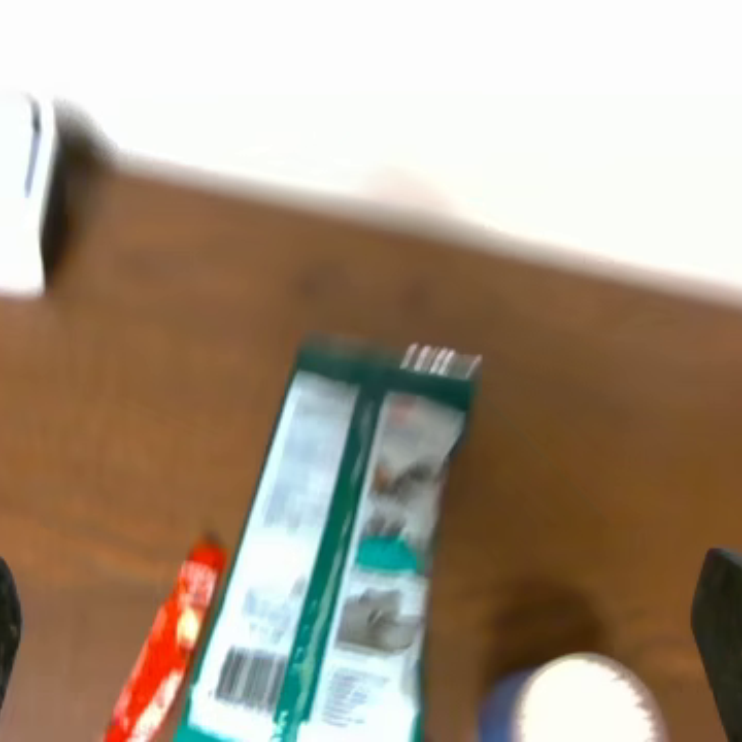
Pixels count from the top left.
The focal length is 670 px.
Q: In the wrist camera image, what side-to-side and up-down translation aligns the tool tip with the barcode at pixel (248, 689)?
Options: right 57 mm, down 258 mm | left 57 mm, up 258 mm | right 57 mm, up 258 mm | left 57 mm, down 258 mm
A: left 57 mm, down 258 mm
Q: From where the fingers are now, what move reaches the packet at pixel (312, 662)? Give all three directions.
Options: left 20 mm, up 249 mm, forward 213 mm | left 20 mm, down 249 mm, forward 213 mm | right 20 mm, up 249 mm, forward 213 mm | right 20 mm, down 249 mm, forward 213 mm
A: left 20 mm, down 249 mm, forward 213 mm
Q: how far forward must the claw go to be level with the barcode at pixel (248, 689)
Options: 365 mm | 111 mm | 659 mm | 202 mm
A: 202 mm
